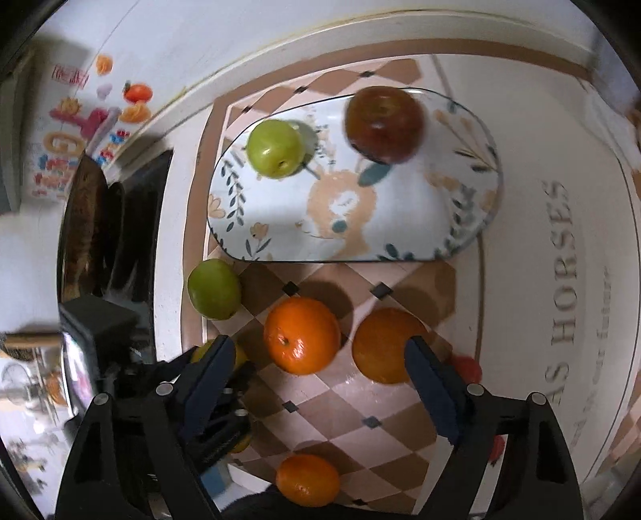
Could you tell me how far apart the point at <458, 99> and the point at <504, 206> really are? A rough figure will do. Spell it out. Five inches.
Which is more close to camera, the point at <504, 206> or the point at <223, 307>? The point at <504, 206>.
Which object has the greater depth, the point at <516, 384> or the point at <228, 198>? The point at <228, 198>.
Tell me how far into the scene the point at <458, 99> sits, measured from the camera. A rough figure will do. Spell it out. Seven inches.
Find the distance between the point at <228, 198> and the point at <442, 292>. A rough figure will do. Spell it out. Nine inches.
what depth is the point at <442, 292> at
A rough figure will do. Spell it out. Seven inches.
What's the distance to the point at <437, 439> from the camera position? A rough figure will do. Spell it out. Six inches.
